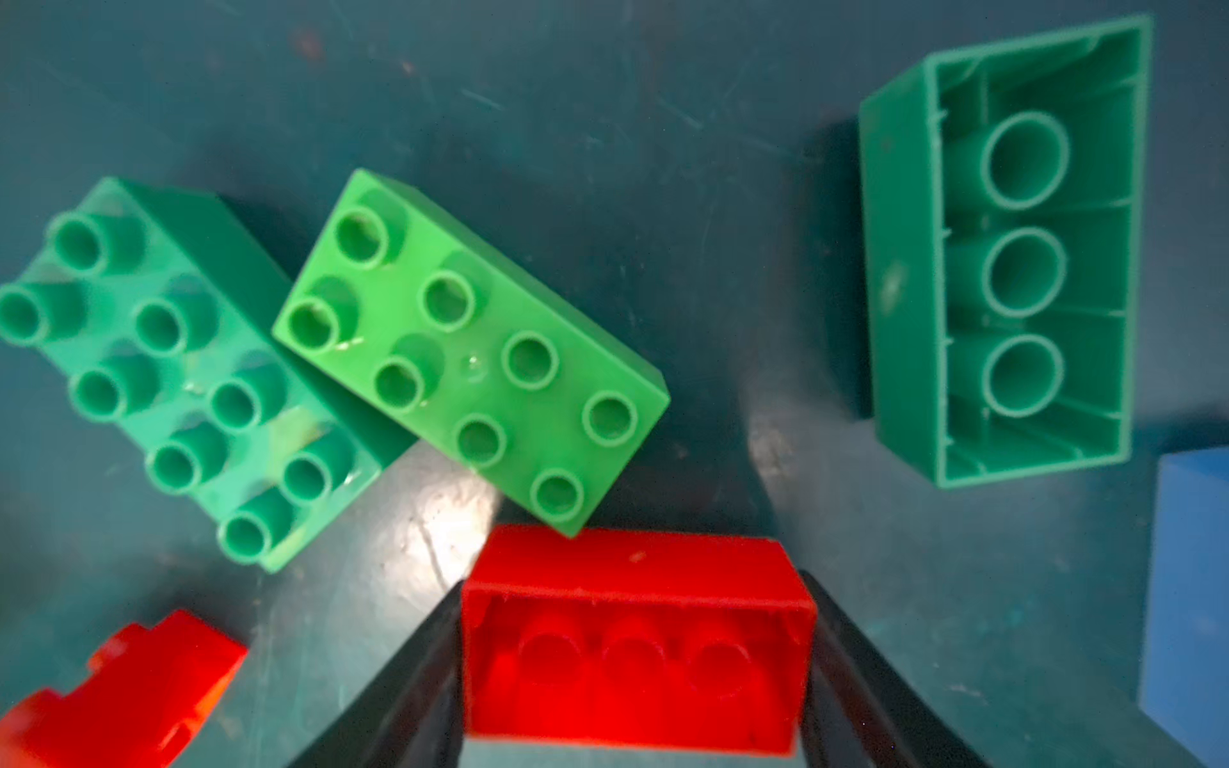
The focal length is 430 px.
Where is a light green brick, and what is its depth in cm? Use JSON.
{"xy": [472, 352], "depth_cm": 7.6}
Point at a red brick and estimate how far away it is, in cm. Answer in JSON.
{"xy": [635, 639], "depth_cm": 7.6}
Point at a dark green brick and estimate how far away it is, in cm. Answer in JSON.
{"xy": [167, 372], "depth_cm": 7.6}
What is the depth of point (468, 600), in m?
0.08
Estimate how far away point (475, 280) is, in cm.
7.4
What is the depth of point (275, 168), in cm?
8.9
